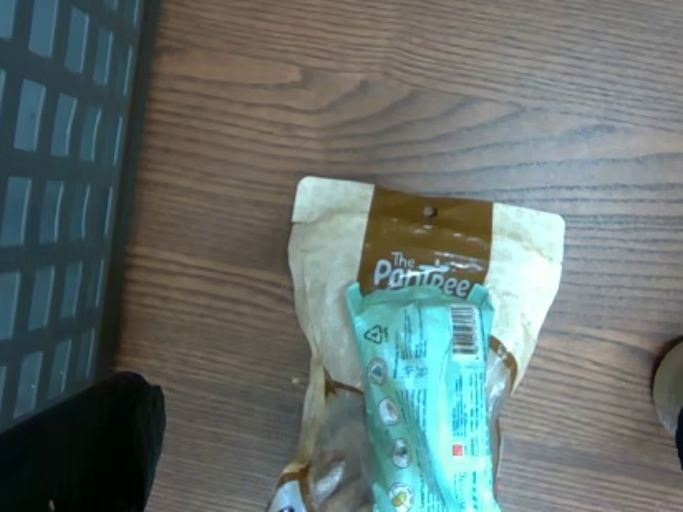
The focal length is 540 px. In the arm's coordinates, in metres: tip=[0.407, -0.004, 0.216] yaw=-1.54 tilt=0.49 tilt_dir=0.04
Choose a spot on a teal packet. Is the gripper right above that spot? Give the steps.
Teal packet: pixel (421, 328)
Where the gripper would land: (414, 294)
Offset right in the image ≈ 0.004 m
Offset up in the image ≈ -0.016 m
Image right, in the arm's axes = (cos(yaw), sin(yaw)) = (cos(-1.54), sin(-1.54)) = (0.031, -1.000)
Image up, in the arm's axes = (-sin(yaw), cos(yaw)) = (1.000, 0.031)
Move = offset right * image right + offset up * image up = 0.004 * (0.031, -1.000) + (-0.016) * (1.000, 0.031) = (-0.016, -0.004) m
Target = tip + move = (0.407, -0.004) + (-0.016, -0.004) = (0.391, -0.008) m
Distance to move = sqrt((-0.016)^2 + (-0.004)^2) = 0.016 m
Lined up (within 0.02 m)? 0.016 < 0.02, so yes
